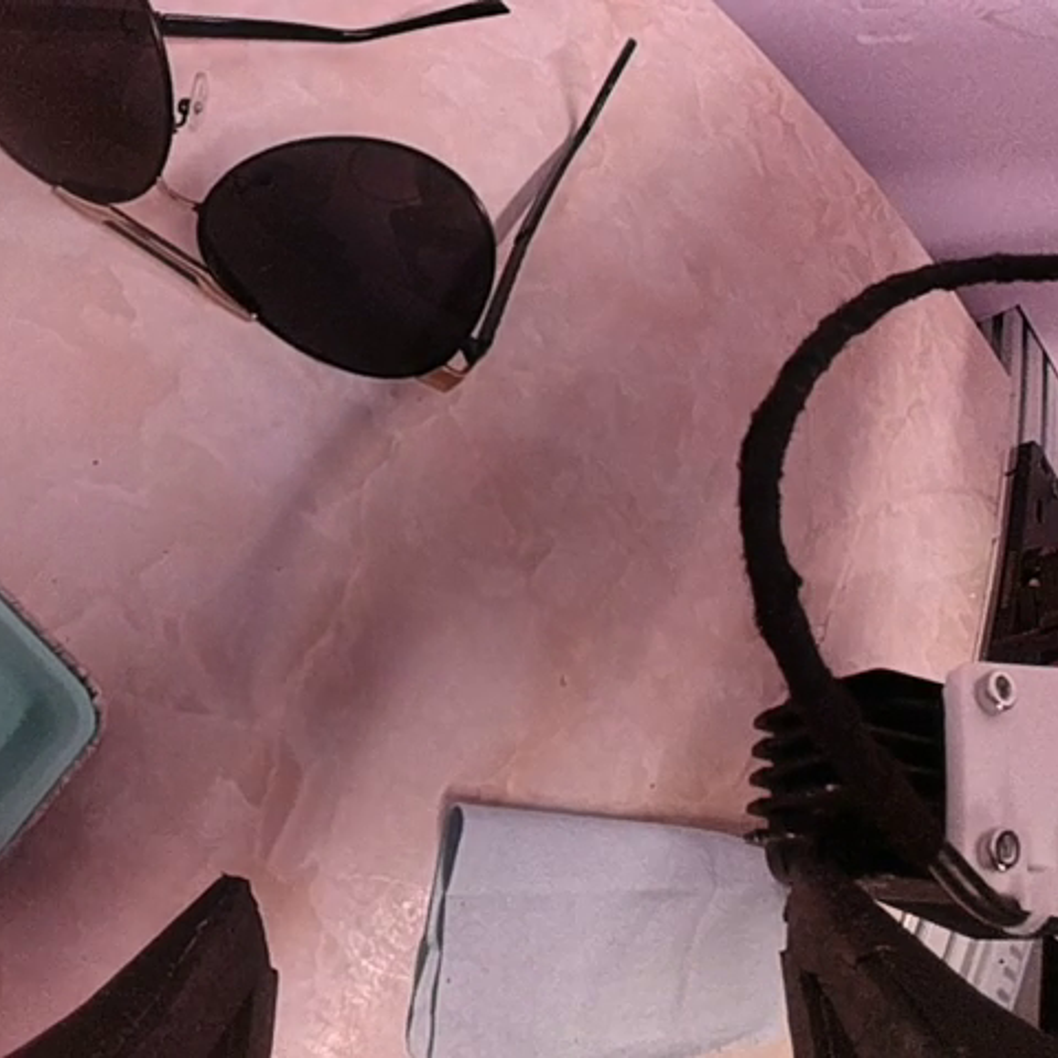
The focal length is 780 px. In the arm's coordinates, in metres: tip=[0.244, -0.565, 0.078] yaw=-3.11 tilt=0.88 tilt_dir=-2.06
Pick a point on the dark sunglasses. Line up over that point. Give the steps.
Dark sunglasses: at (252, 201)
Where the gripper would land: (360, 854)
Error right in the picture: about -0.038 m
Error up in the picture: about 0.128 m
Picture right, in the arm's axes = (cos(yaw), sin(yaw)) = (cos(-3.11), sin(-3.11)) = (-1.000, -0.032)
Picture up, in the arm's axes = (-sin(yaw), cos(yaw)) = (0.032, -1.000)
Move = error right * picture right + error up * picture up = -0.038 * (-1.000, -0.032) + 0.128 * (0.032, -1.000) = (0.042, -0.127) m
Target = tip + move = (0.244, -0.565) + (0.042, -0.127) = (0.286, -0.692) m
Length of the move = sqrt(0.042^2 + (-0.127)^2) = 0.134 m
Lined up before the move (within 0.02 m)? 0.134 >= 0.02, so no
